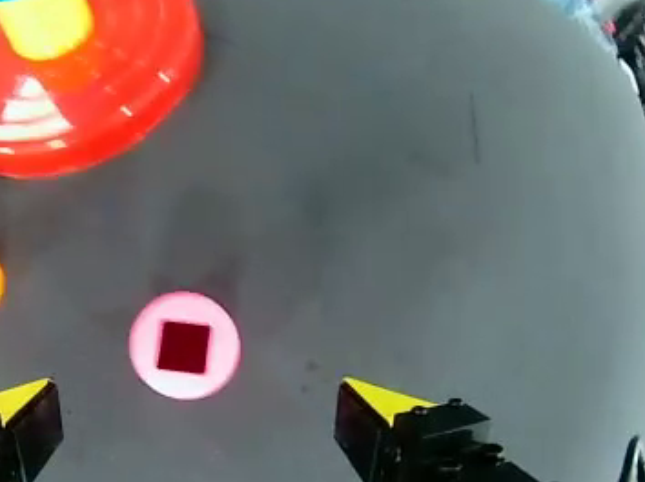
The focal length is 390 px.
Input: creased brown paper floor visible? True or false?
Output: false
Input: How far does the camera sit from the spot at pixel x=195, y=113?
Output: approx. 18.9cm
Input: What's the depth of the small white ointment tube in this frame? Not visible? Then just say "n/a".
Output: n/a
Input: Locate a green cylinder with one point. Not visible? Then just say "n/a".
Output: n/a
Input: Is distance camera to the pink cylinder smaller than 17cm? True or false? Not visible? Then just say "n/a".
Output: true
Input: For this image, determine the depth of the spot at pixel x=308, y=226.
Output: approx. 19.1cm
